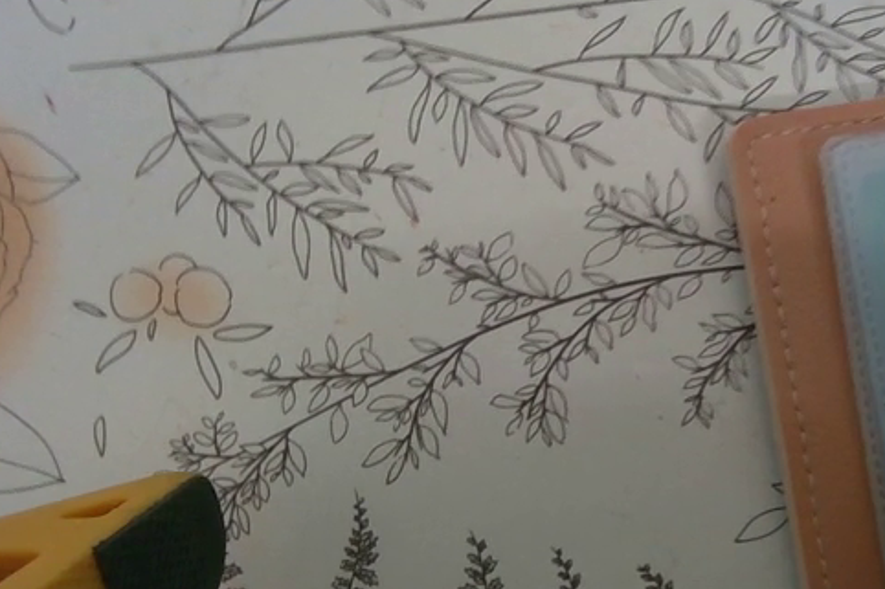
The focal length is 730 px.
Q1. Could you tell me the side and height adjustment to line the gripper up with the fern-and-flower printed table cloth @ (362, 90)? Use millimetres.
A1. 32 millimeters to the left, 44 millimeters up

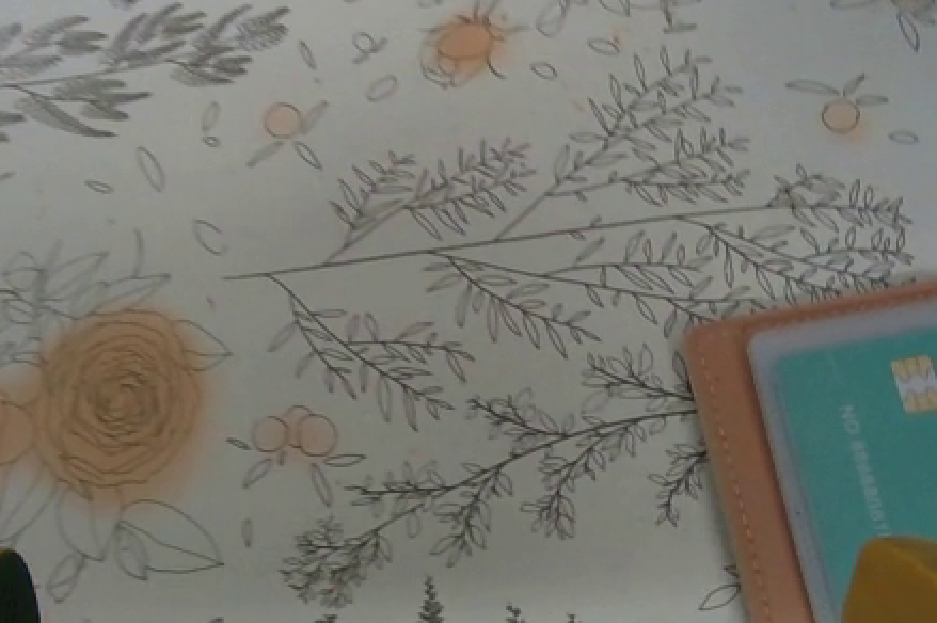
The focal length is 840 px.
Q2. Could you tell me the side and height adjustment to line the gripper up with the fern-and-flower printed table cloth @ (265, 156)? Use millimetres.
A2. 41 millimeters to the left, 9 millimeters up

